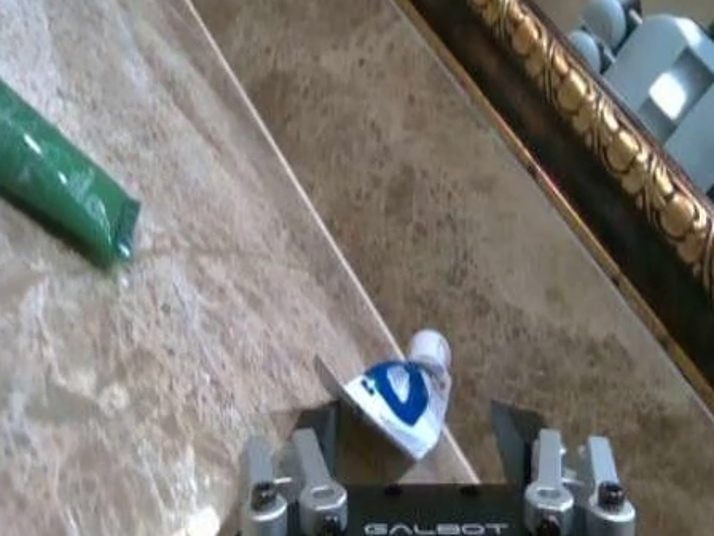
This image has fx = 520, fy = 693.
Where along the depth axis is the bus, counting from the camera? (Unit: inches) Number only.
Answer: no bus in this image
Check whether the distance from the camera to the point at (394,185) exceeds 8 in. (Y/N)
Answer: Y
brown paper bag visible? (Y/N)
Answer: N
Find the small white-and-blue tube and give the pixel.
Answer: (408,394)
